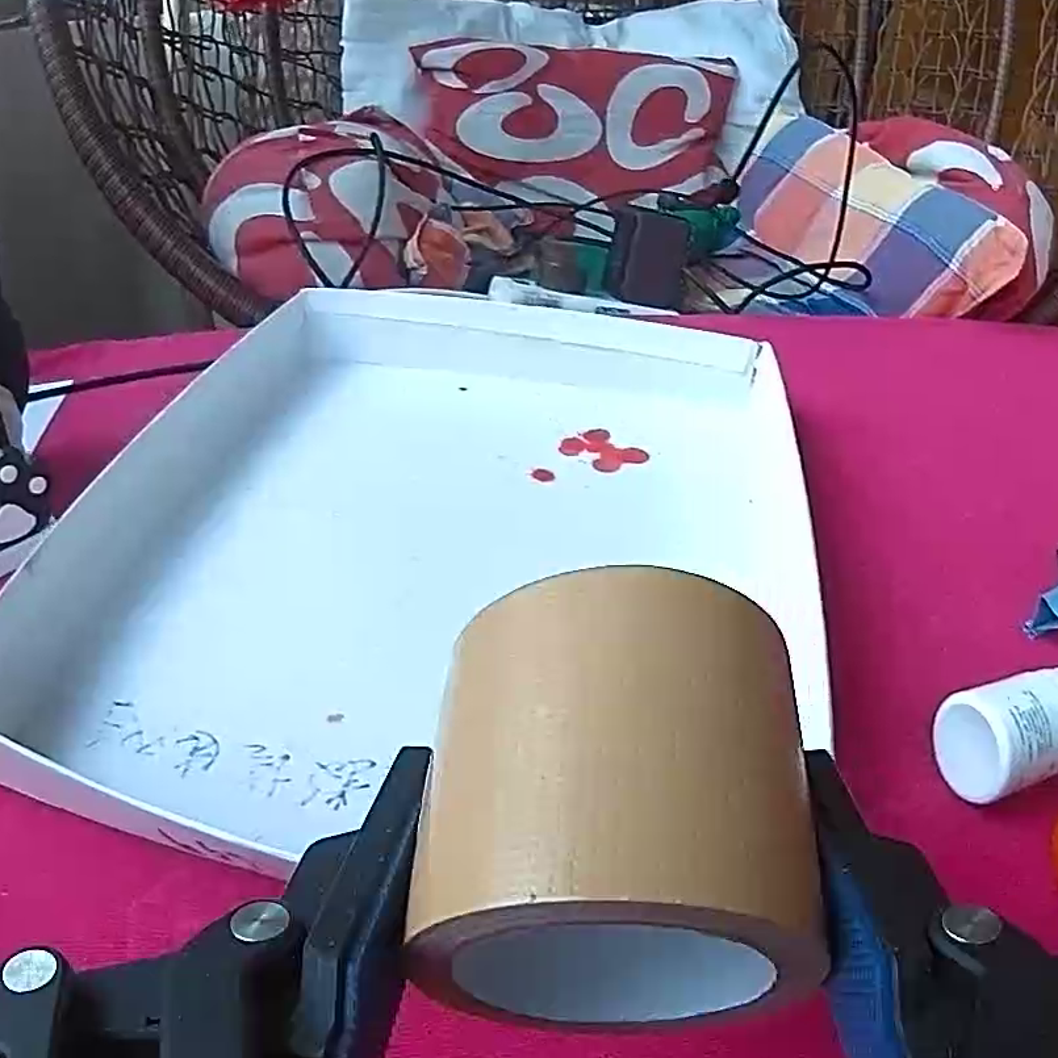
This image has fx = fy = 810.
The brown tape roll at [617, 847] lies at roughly 7.8 centimetres from the camera.
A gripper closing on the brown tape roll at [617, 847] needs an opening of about 4.5 centimetres.
